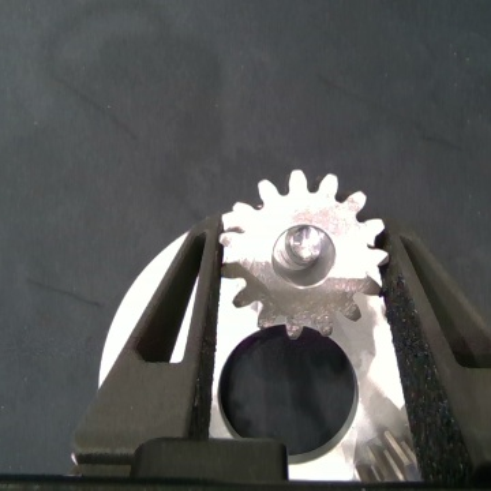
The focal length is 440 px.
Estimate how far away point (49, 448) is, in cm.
16.7
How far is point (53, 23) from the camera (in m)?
0.172
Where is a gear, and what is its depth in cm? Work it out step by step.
Location: (303, 254)
Endpoints: (297, 170), (310, 327)
Apparent size = √((310 − 297)² + (327 − 170)²) = 158 px
Actual size ≈ 3.8 cm
Depth = focal length × actual size ÷ apparent size = 440 × 3.8 ÷ 158 = 10.6 cm
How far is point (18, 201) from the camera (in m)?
0.170
